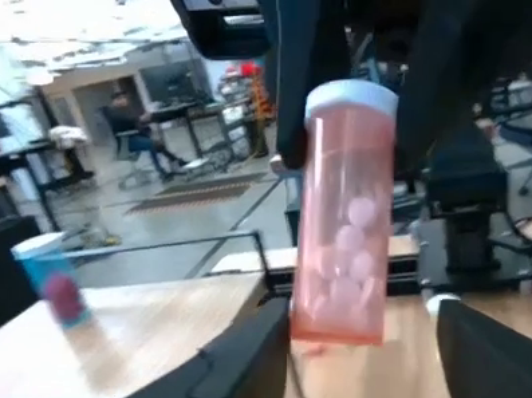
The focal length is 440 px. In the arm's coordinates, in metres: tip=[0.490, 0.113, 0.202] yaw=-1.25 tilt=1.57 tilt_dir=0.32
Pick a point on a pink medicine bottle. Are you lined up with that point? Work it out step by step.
Pink medicine bottle: at (337, 255)
Spot straight below the gripper: (372, 320)
Gap right in the image ≈ -0.005 m
Gap up in the image ≈ 0.002 m
Image right, in the arm's axes = (cos(yaw), sin(yaw)) = (cos(-1.25), sin(-1.25)) = (0.315, -0.949)
Image up, in the arm's axes = (-sin(yaw), cos(yaw)) = (0.949, 0.315)
Move = gap right × image right + gap up × image up = -0.005 × (0.315, -0.949) + 0.002 × (0.949, 0.315) = (0.000, 0.005) m
Goal = tip + move = (0.490, 0.113) + (0.000, 0.005) = (0.490, 0.118) m
Distance to move = √(0.000² + 0.005²) = 0.005 m
Lined up (within 0.02 m)? 0.005 < 0.02, so yes
